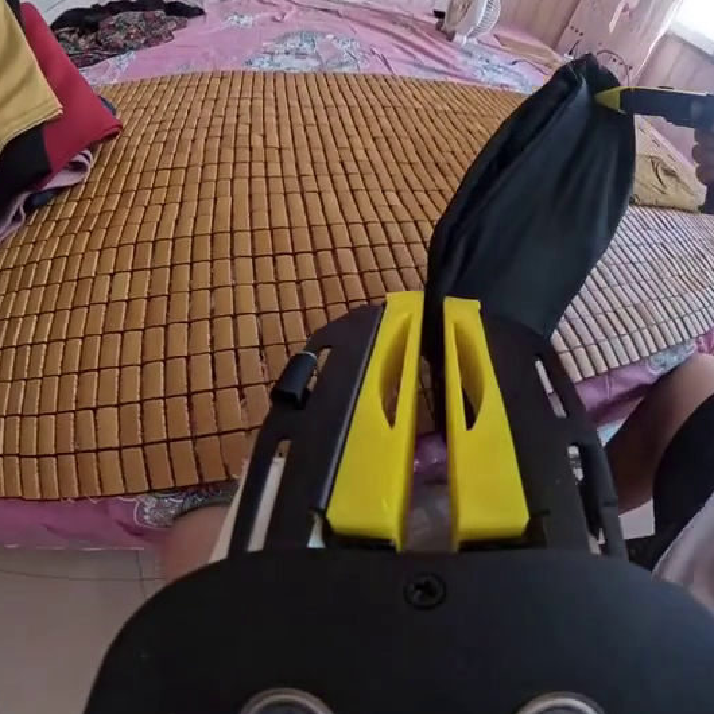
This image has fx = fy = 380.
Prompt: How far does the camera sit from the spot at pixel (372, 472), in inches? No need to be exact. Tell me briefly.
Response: The distance from the camera to the spot at pixel (372, 472) is 3in.

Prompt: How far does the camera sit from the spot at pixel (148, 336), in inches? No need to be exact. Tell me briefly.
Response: The distance from the camera to the spot at pixel (148, 336) is 16in.

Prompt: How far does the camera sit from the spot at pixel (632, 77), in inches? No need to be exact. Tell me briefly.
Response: The distance from the camera to the spot at pixel (632, 77) is 52in.

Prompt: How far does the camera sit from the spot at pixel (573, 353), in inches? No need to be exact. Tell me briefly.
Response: The distance from the camera to the spot at pixel (573, 353) is 18in.

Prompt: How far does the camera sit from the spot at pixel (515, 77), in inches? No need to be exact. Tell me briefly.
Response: The distance from the camera to the spot at pixel (515, 77) is 40in.

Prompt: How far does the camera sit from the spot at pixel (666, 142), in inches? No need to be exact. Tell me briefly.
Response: The distance from the camera to the spot at pixel (666, 142) is 39in.

